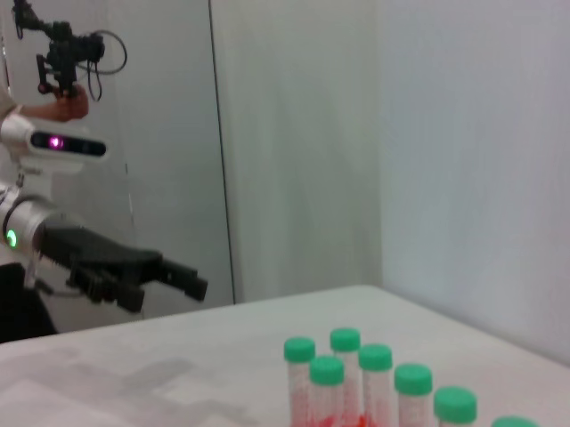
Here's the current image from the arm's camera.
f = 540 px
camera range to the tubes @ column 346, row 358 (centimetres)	38.7
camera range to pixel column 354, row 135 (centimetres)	119.9
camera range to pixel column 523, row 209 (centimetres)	66.4
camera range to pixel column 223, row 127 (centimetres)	189.1
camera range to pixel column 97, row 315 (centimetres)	190.3
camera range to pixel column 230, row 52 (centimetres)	173.6
